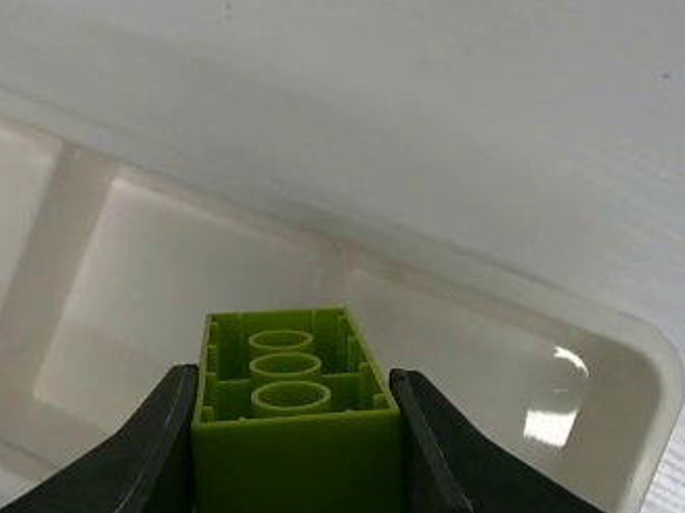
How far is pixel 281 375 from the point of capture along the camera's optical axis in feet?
0.466

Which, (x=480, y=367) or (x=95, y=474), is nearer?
(x=95, y=474)

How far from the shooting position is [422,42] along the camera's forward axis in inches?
10.39

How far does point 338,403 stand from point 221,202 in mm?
137

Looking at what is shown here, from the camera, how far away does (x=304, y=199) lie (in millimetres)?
265

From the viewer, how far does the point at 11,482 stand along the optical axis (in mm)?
208

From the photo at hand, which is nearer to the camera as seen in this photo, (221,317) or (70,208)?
(221,317)

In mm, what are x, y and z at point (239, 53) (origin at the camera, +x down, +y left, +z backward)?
(-67, 34, -274)

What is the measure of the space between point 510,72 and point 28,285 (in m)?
0.162

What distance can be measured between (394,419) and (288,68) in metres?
0.173

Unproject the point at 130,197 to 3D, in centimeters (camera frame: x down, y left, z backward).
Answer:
(-1.9, 7.0, -27.2)

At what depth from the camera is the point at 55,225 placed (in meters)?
0.249

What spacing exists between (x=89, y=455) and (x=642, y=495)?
0.131 metres

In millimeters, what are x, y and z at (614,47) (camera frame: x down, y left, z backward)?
(-64, -83, -254)

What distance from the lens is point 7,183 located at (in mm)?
282

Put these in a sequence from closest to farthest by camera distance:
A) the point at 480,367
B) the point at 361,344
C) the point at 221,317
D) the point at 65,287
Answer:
the point at 361,344, the point at 221,317, the point at 480,367, the point at 65,287

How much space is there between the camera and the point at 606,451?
204 mm

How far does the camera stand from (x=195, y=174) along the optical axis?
0.235 metres

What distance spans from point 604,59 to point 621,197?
0.141 ft

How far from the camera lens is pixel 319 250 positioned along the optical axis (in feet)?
0.846

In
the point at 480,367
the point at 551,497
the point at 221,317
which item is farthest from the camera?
the point at 480,367

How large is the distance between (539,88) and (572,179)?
0.098 feet

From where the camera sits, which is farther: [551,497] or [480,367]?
[480,367]
